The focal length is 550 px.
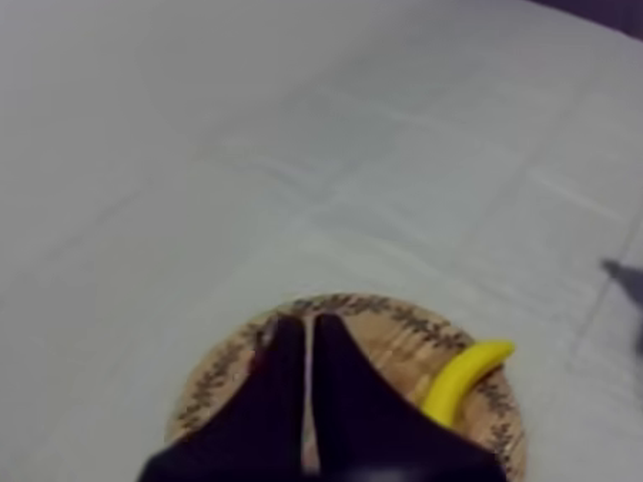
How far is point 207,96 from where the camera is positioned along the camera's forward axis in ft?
2.546

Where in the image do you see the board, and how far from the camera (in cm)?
(392, 337), 55.9 cm

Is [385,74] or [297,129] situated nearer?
[297,129]

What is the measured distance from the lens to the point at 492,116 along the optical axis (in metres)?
0.822

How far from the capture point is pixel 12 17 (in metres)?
0.491

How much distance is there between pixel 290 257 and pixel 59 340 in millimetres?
294

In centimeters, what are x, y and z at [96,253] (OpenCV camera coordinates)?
(-29.3, 1.6, 67.8)

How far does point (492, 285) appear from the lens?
595 millimetres

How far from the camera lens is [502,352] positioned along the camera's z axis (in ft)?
1.645

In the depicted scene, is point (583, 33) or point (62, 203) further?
point (583, 33)

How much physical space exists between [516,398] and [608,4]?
1.396 metres

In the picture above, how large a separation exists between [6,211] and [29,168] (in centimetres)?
5.9

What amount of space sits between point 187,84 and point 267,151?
0.508 ft

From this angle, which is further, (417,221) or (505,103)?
(505,103)

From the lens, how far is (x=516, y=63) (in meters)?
0.939

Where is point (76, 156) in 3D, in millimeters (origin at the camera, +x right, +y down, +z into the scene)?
(-307, -106, 639)

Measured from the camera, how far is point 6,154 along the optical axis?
0.558 m

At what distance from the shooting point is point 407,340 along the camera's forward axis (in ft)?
1.818
